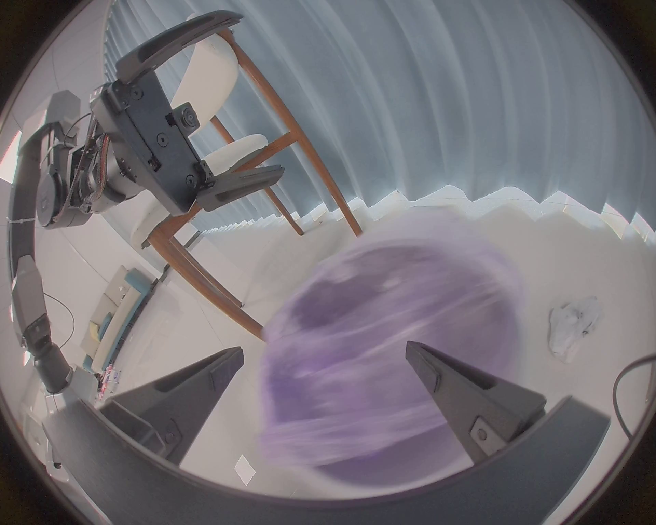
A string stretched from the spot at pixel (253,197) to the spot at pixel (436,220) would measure 104.3 centimetres.
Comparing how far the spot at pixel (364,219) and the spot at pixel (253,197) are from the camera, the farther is the spot at pixel (253,197).
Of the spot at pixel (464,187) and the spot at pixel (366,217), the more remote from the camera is the spot at pixel (366,217).
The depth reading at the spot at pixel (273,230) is 106.2 centimetres.
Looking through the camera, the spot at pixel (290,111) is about 50.5 centimetres away.
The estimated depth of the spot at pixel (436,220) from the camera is 48.9 centimetres.
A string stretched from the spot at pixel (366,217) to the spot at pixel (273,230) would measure 62.3 centimetres.
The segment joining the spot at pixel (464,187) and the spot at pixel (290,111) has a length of 63.4 centimetres.
